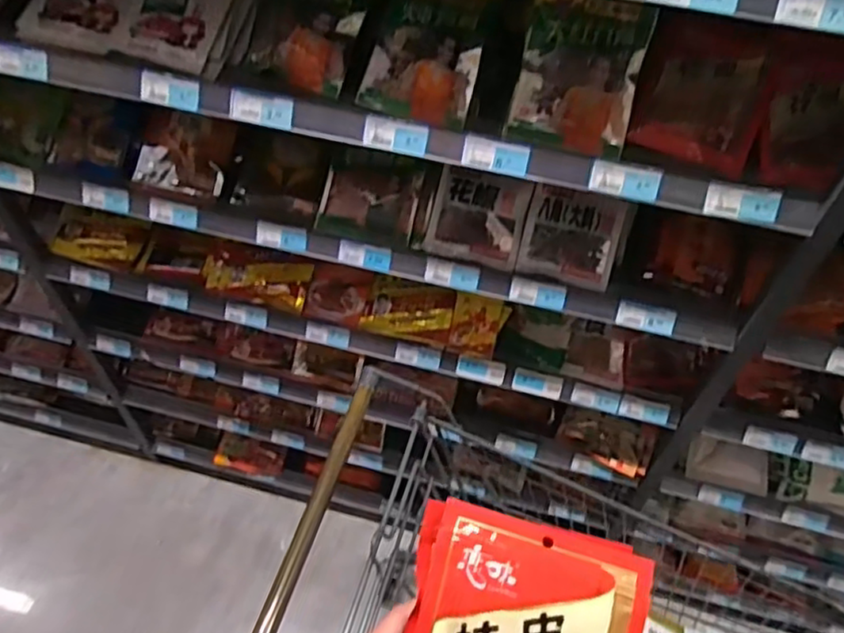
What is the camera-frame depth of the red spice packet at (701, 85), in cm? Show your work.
Edges: (723, 19), (687, 165)
Actual span across the line of sight ≈ 17.8 cm
Span in the image = √((723 − 687)² + (165 − 19)²) = 150 px
Focal length ≈ 630 px
Distance = focal length × actual span ÷ span in the image = 630 × 17.8 ÷ 150 = 74.8 cm
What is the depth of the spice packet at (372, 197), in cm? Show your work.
Edges: (326, 184), (422, 209)
Actual span across the line of sight ≈ 14.5 cm
Span in the image = √((422 − 326)² + (209 − 184)²) = 99 px
Distance = focal length × actual span ÷ span in the image = 630 × 14.5 ÷ 99 = 92.3 cm
